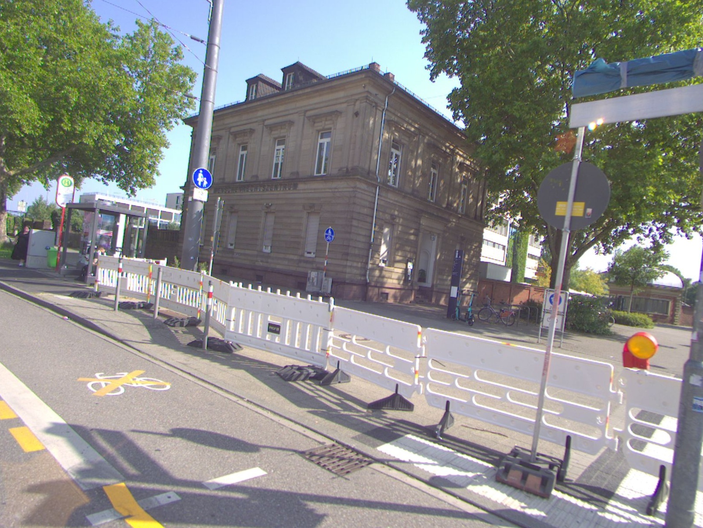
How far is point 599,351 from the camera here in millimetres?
13720

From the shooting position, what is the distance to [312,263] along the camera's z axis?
20.9 m

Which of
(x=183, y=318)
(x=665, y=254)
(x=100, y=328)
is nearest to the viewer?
(x=100, y=328)

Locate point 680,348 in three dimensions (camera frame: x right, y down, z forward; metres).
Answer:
(15.26, 3.76, 19.38)

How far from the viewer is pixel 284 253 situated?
22.3 metres

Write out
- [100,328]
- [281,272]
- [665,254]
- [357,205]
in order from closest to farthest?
[100,328] → [357,205] → [281,272] → [665,254]

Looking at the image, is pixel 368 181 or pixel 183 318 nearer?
pixel 183 318

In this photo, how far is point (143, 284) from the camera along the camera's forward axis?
10.8 meters

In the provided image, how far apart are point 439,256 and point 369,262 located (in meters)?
6.18

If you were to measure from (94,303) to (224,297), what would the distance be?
4.84 metres

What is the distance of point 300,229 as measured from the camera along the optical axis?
2164 centimetres

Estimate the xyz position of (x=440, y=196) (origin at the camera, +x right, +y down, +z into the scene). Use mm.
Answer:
(5118, -3679, 24741)

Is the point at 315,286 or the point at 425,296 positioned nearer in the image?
the point at 315,286

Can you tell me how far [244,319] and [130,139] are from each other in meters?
29.6

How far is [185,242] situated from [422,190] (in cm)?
1622

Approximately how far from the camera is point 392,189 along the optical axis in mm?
20870

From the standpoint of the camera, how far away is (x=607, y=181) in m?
3.62

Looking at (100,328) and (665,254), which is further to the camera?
(665,254)

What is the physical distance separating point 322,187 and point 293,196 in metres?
2.02

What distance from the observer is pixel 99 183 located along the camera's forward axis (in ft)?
119

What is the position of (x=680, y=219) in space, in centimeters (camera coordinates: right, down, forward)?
(1824, -237, 2333)

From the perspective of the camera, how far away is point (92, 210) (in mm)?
14613

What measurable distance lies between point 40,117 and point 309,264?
50.9 ft
